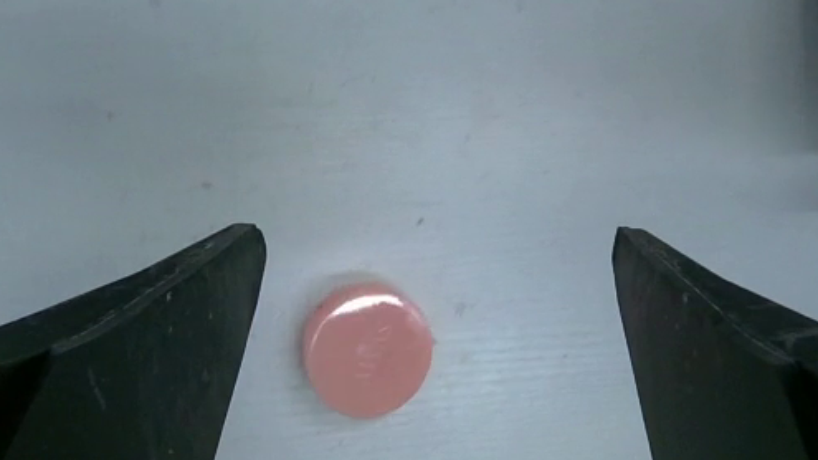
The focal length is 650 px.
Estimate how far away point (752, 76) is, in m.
0.356
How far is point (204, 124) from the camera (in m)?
0.272
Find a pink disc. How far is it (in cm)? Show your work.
Pixel: (366, 336)
Opposite edges: (320, 304), (412, 396)
Size in the image = √((412 − 320)² + (396 − 304)²) = 130 px
Physical size ≈ 5.7 cm
Distance from the camera = focal length × physical size / size in the image = 650 × 5.7 / 130 = 28.5 cm
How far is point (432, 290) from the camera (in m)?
0.298
